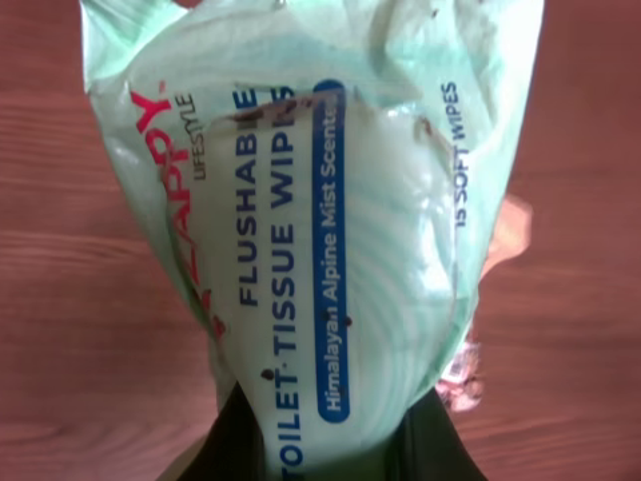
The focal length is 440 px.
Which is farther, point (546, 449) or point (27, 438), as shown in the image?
point (546, 449)

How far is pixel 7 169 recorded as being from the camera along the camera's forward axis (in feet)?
1.180

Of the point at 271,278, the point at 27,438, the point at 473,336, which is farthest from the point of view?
the point at 473,336

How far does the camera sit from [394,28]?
0.081m

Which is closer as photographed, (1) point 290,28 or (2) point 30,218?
(1) point 290,28

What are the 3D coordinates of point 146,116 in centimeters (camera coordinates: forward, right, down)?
(8.0, -3.2, -2.3)

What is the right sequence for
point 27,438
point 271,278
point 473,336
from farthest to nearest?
point 473,336
point 27,438
point 271,278

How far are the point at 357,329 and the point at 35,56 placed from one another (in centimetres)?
42.2

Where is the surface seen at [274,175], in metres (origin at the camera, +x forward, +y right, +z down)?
(0.067, -0.007, -0.010)

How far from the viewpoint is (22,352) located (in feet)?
1.190

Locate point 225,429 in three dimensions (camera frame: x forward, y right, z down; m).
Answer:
(0.064, -0.014, 0.028)

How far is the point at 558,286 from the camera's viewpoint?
0.470m

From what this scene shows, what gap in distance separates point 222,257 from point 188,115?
1.09 inches

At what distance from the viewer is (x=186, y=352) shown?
0.390 metres

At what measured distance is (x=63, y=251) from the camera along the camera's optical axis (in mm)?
369

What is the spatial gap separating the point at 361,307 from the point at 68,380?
0.392m

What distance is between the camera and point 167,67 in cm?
8.0

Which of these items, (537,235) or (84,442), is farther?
(537,235)

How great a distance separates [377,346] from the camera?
0.066 meters

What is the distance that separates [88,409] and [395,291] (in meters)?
0.397

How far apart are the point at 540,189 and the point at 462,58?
43.7cm

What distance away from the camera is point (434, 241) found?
0.236 feet

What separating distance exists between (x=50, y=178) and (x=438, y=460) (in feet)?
1.322
